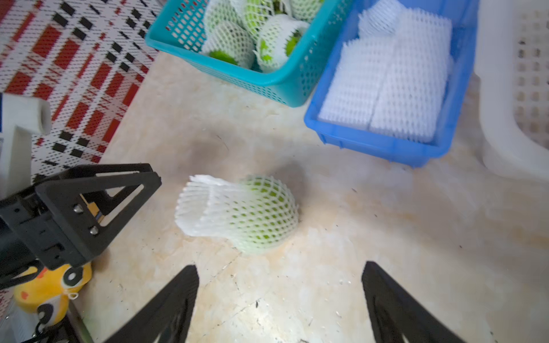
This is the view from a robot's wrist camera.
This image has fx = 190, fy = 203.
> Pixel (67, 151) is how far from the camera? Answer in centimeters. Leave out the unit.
49.7
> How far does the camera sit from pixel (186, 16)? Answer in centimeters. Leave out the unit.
38.8
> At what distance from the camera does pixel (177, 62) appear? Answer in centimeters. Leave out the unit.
49.8
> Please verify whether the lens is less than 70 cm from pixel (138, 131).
yes
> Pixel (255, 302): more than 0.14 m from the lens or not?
yes
